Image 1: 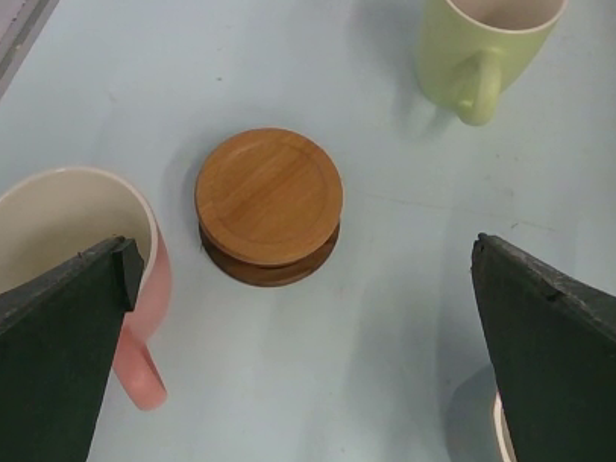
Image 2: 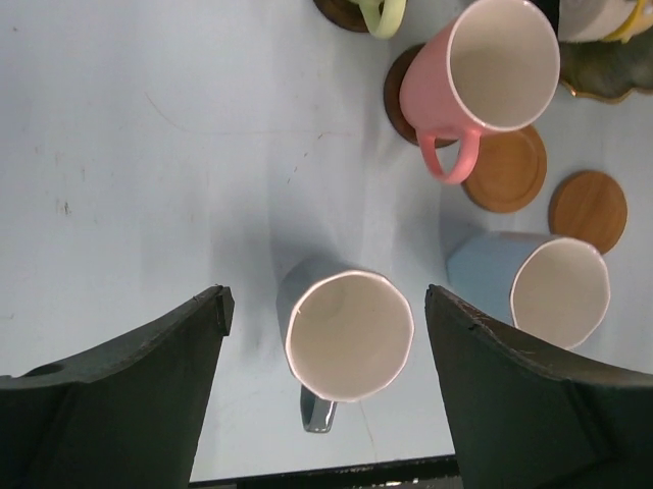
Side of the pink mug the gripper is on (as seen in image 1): right
